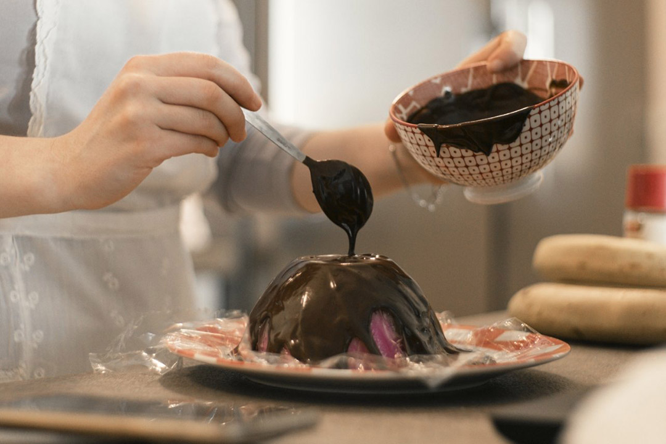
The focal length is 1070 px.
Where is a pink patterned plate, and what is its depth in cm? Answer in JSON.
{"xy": [409, 377], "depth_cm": 58.0}
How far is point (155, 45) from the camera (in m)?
0.910
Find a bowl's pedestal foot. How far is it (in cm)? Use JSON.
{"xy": [504, 190], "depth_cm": 79.4}
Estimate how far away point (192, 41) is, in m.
0.950
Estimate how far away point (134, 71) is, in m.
0.696
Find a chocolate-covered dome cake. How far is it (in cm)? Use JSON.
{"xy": [345, 311], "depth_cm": 63.8}
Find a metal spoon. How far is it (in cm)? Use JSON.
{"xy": [328, 183], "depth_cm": 74.1}
